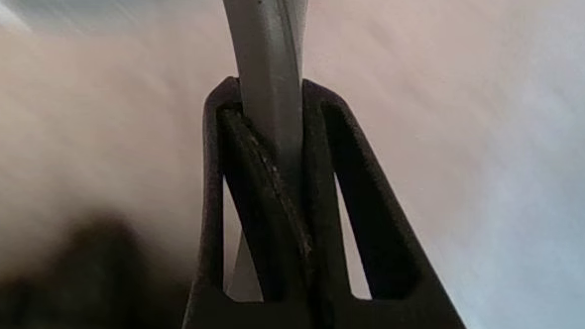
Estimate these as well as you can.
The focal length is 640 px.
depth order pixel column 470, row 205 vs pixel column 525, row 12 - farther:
pixel column 470, row 205
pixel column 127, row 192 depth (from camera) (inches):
25.5
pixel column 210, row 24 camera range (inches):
21.0
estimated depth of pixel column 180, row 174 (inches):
24.9
